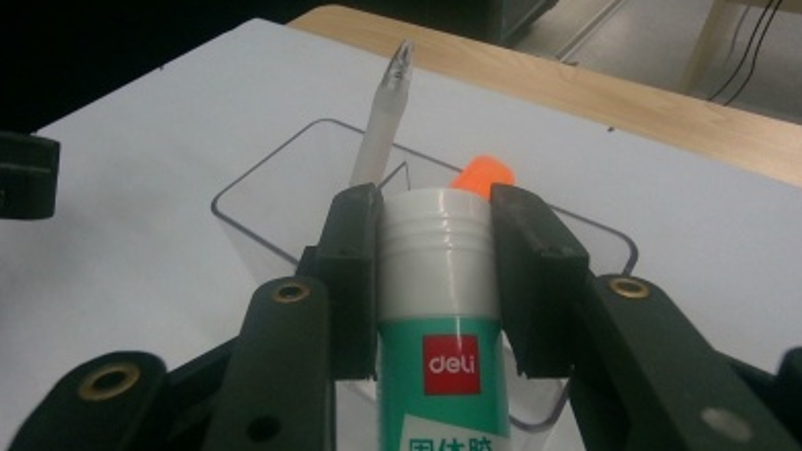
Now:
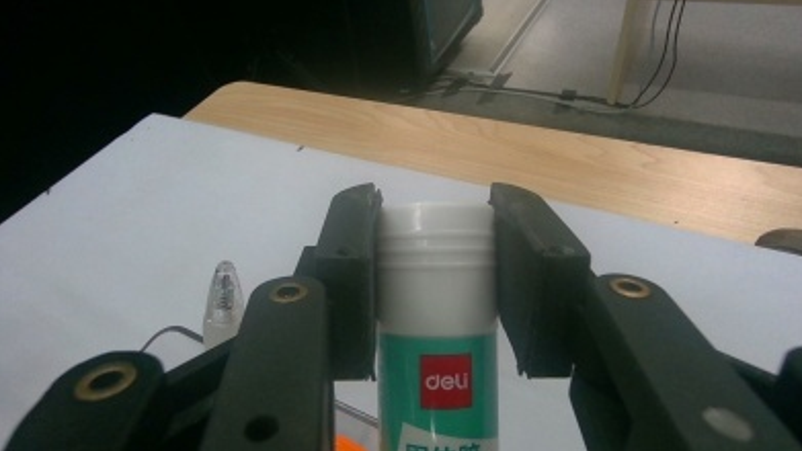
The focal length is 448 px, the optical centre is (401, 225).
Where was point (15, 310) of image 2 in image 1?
[136, 152]
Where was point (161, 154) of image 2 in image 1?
[263, 51]
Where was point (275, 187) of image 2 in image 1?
[368, 90]
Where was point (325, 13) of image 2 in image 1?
out of view
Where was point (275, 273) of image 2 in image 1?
[365, 154]
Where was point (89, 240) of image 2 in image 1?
[198, 109]
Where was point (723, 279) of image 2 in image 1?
[776, 212]
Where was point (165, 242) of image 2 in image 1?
[266, 119]
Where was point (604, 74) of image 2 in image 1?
[672, 78]
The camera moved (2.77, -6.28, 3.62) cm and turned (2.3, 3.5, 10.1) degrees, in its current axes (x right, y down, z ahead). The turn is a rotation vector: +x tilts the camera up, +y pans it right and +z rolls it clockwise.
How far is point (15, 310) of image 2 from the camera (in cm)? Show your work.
Same point in image 1: (136, 152)
Lens distortion: small
With the camera's turn undone = (136, 152) rotated by (-2.3, -3.5, -10.1) degrees = (91, 219)
Shift in y = 219 - 310 = -91 px
Pixels from centre = 219 - 225 = -6 px
Depth = (focal length * move down - pixels from centre * move ahead) / shift = (448 * (-6.28) - (-6) * 3.62) / (-91) = (-2813.44 - (-21.72)) / (-91) = -2791.72 / (-91) = 30.7 cm
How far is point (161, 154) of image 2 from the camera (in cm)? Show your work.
Same point in image 1: (263, 51)
Lens distortion: small
With the camera's turn undone = (263, 51) rotated by (-2.3, -3.5, -10.1) degrees = (207, 97)
Shift in y = 97 - 154 = -57 px
Pixels from centre = 97 - 225 = -128 px
Depth = (focal length * move down - pixels from centre * move ahead) / shift = (448 * (-6.28) - (-128) * 3.62) / (-57) = (-2813.44 - (-463.36)) / (-57) = -2350.08 / (-57) = 41.2 cm
